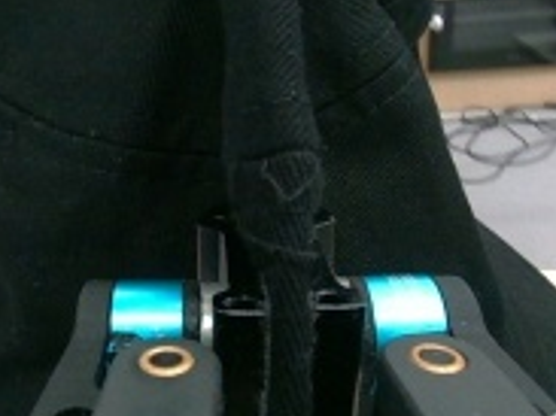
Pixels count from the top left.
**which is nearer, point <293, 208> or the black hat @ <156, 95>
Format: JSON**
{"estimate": "point <293, 208>"}

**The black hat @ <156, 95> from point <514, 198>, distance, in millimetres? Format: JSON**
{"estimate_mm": 1957}

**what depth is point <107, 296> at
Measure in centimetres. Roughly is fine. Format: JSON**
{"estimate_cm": 9}

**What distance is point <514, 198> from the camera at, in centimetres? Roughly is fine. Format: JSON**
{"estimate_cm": 195}

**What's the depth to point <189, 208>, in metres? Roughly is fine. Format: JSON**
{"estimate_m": 0.12}

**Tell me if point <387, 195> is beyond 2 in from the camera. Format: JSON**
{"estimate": true}

